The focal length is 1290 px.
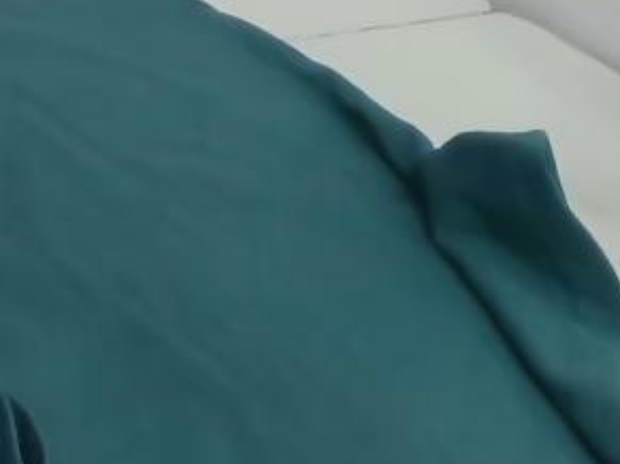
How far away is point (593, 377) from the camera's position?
0.48 metres

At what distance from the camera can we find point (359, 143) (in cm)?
58.5

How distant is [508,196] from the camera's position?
528 millimetres

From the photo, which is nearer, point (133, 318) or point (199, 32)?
point (133, 318)

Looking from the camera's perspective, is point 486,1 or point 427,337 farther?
point 486,1

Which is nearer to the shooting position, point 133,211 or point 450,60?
point 133,211

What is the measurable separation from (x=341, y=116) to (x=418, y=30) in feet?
0.57

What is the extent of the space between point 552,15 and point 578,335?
39.5 centimetres

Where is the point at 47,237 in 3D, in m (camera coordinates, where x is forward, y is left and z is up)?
(0.425, 0.087, -0.002)

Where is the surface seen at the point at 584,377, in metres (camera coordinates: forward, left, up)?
(0.480, -0.100, -0.053)

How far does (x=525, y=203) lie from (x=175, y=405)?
202 millimetres

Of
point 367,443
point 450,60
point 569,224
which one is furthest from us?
point 450,60

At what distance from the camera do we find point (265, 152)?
0.54 meters

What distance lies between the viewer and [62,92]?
51.7cm

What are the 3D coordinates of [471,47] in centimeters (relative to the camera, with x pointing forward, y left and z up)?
(77.1, -9.3, 10.7)

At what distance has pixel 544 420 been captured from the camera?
450 millimetres

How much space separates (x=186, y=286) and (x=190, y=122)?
124mm

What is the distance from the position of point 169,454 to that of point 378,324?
0.410 feet

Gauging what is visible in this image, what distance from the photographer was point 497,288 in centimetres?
51.6

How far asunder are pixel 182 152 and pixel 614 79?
1.293ft

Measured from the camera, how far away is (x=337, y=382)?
42.0 cm

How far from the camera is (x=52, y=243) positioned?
0.42 metres

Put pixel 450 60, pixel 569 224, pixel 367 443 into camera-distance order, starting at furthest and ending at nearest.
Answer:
pixel 450 60 > pixel 569 224 > pixel 367 443
